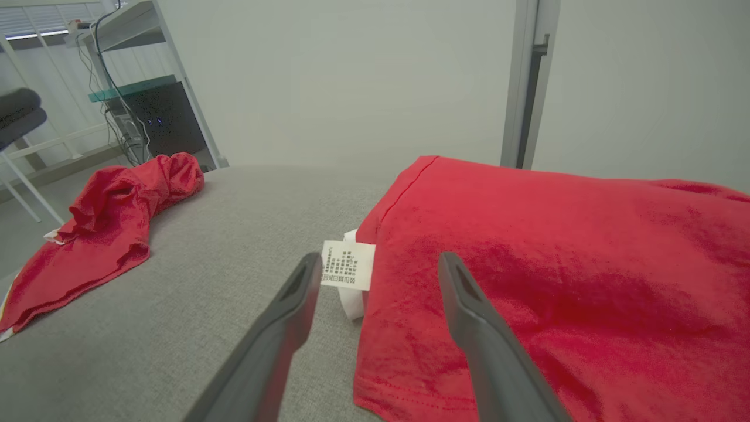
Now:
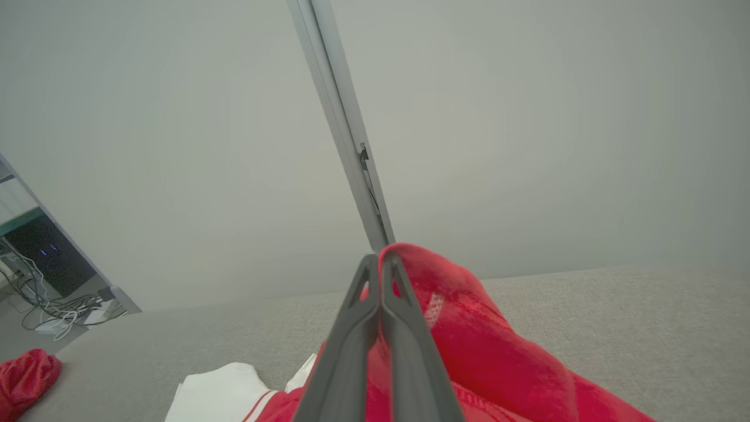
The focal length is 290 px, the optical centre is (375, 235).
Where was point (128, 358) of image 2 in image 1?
[280, 183]
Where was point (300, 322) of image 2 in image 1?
hidden
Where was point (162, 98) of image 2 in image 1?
out of view
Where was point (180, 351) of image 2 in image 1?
[338, 185]
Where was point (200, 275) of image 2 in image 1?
[307, 162]
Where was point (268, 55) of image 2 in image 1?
out of view
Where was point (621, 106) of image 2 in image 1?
out of view
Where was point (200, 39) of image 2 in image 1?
out of view
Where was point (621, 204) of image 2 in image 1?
out of view
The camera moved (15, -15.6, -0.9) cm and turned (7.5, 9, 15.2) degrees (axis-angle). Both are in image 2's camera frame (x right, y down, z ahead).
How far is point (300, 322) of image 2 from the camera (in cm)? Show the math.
Match in image 1: hidden, so can't triangulate
Depth by eye ≈ 38.9 cm
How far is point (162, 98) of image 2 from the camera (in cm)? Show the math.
Match in image 1: out of view, so can't triangulate
Depth by eye ≈ 60.9 cm
